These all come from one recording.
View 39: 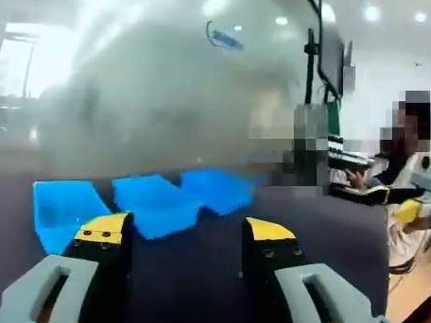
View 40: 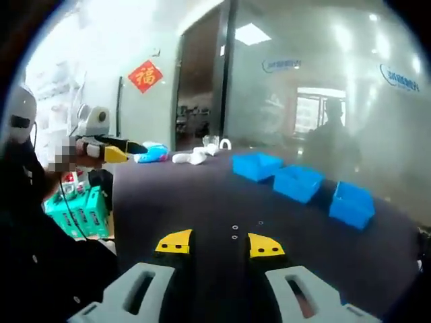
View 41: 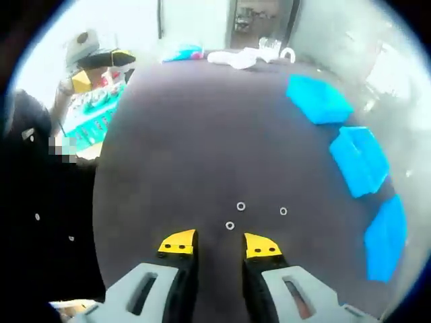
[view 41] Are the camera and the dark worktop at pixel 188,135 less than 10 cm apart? no
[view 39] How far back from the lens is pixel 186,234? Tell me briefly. 35.1 cm or so.
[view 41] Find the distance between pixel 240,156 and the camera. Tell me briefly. About 18.4 cm from the camera.
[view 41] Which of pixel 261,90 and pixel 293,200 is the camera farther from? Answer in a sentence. My answer is pixel 261,90.
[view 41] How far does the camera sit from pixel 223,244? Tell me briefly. Somewhere near 13.0 cm.
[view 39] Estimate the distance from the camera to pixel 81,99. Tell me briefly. Somewhere near 41.7 cm.
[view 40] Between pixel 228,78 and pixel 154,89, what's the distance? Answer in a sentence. I'd say 105.9 cm.
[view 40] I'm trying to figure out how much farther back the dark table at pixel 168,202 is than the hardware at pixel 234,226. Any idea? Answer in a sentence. I'd say 5.4 cm.
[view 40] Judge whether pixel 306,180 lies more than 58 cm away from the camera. no
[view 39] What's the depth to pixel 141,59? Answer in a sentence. The camera is 50.2 cm from pixel 141,59.
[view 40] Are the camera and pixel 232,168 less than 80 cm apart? yes
